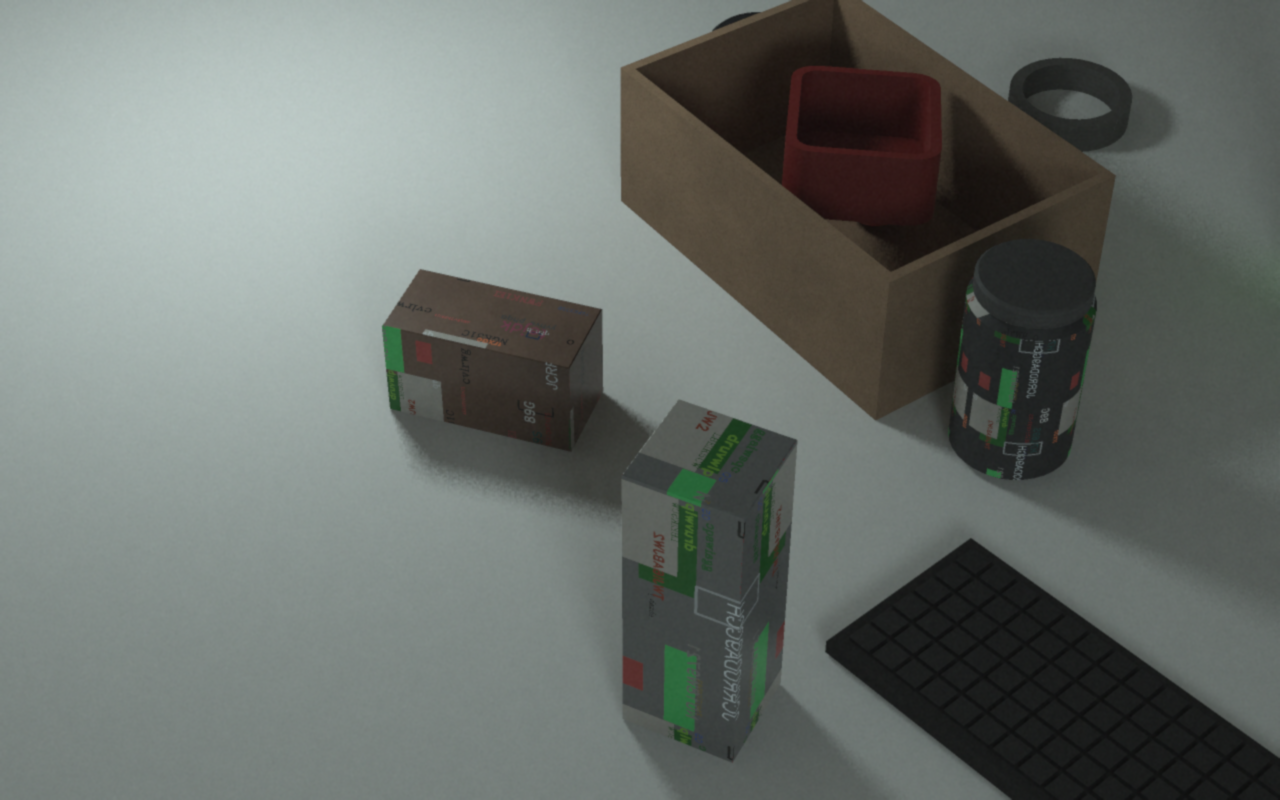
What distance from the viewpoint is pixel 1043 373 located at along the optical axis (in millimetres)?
1372

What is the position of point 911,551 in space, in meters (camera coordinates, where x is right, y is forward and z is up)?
(0.172, 1.394, -0.096)

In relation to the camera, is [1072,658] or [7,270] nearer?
[1072,658]

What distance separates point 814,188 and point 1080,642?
37.6 centimetres

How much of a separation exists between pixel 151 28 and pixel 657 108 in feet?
1.689

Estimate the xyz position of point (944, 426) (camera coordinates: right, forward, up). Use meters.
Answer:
(0.205, 1.481, -0.018)

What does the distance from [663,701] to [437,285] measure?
1.176 ft

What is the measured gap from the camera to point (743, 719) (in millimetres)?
1259

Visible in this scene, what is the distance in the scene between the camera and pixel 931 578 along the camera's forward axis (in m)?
1.354

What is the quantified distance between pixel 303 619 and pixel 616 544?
202mm

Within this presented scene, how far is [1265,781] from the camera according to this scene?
1.239 meters

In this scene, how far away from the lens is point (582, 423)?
147.1 cm

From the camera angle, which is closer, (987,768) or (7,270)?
(987,768)

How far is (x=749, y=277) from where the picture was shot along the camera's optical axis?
1.550m

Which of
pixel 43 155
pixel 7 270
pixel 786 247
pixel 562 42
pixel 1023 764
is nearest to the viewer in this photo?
pixel 1023 764

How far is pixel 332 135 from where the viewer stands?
5.669 ft

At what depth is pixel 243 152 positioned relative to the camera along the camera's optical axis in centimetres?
171.1
